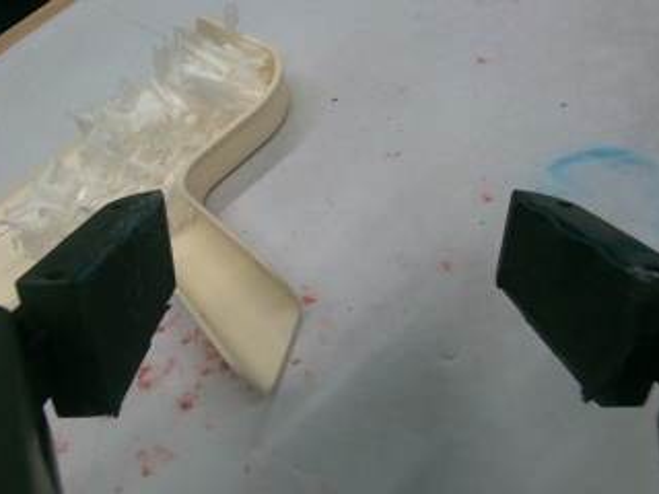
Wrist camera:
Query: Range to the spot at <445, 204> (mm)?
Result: 156
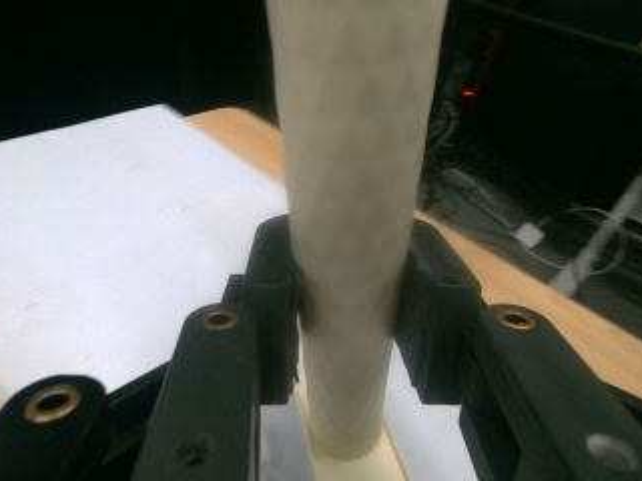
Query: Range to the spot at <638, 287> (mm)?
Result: 1405
